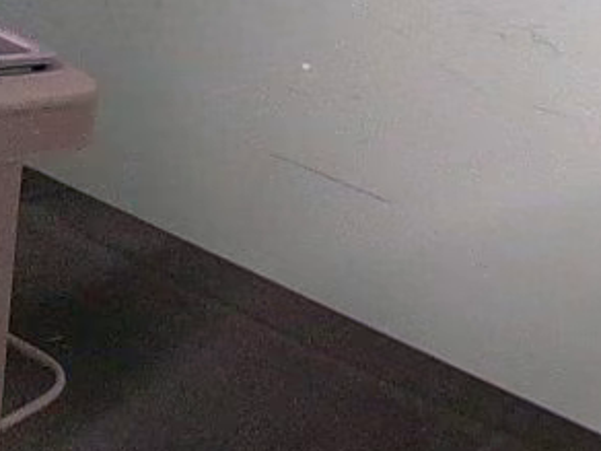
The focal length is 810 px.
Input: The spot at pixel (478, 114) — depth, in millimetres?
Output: 692 millimetres.
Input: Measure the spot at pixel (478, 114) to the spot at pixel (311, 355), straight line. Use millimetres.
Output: 361 millimetres.
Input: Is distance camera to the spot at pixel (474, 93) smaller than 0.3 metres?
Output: No.
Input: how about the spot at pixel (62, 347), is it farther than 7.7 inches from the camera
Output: Yes.
